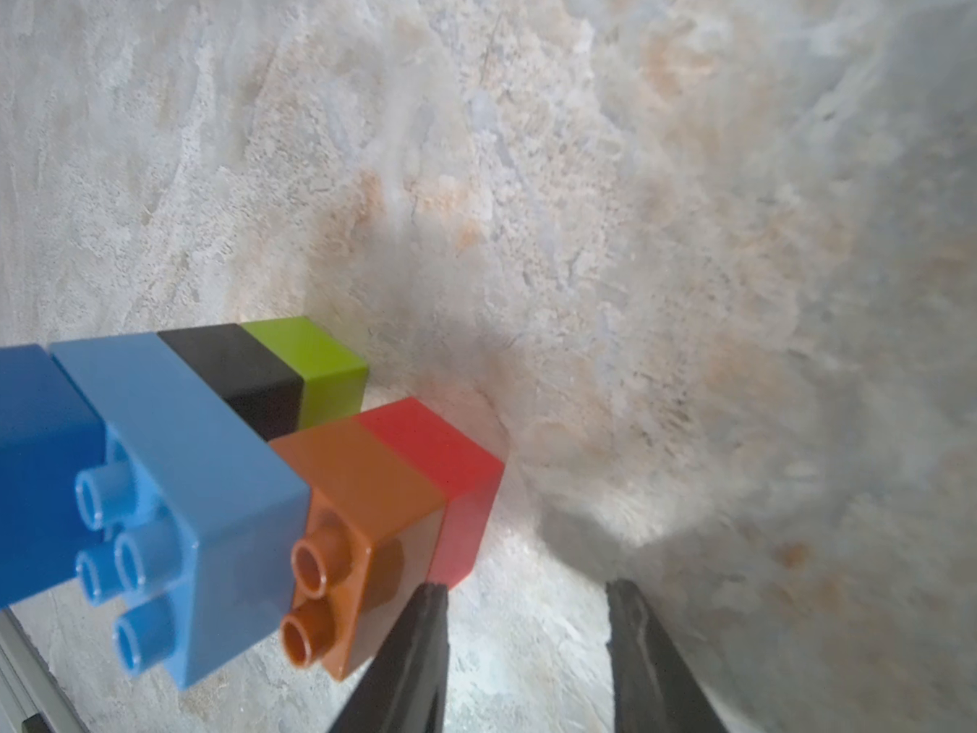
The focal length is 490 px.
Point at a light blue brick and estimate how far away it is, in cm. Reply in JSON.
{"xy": [194, 499], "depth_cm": 7.8}
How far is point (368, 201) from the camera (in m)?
0.130
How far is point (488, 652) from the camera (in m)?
0.122
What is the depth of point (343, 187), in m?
0.135
